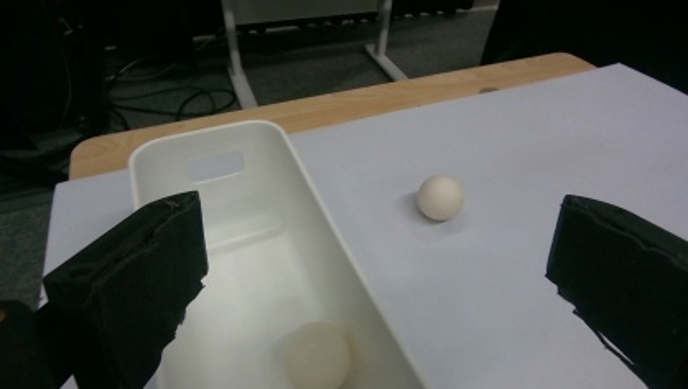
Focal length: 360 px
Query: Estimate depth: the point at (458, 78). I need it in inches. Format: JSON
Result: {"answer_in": 22.1}
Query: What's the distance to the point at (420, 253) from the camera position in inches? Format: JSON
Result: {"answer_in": 11.8}
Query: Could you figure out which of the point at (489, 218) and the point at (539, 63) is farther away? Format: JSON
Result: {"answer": "point at (539, 63)"}
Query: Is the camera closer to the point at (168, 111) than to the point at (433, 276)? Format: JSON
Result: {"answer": false}
